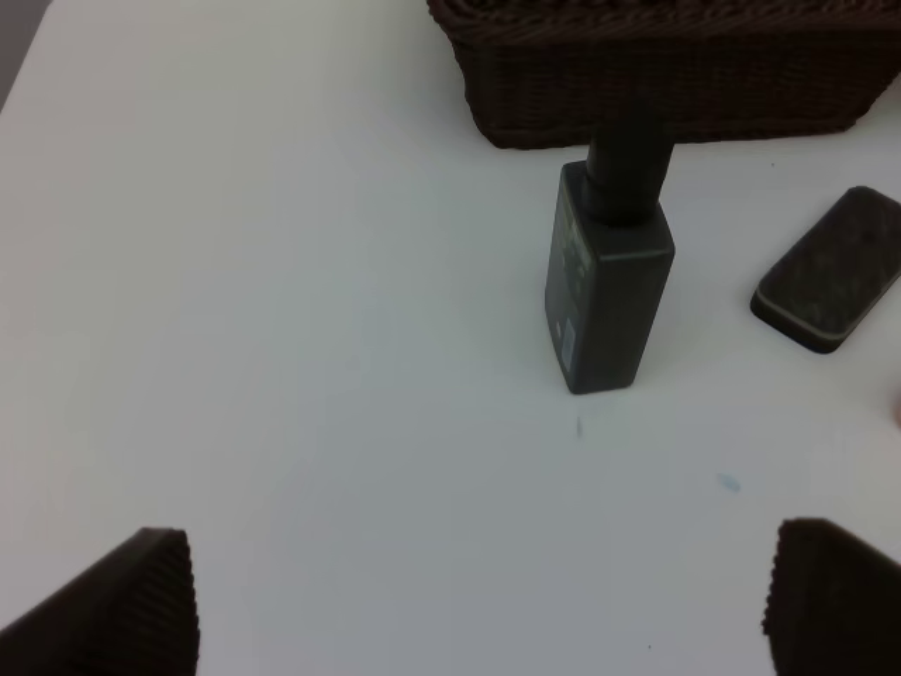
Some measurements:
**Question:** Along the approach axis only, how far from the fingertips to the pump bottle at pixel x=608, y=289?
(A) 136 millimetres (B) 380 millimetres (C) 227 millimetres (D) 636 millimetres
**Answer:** (C)

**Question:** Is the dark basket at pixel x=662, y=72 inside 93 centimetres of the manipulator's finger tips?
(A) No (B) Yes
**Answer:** (B)

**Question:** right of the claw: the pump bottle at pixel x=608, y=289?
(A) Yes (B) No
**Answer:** (A)

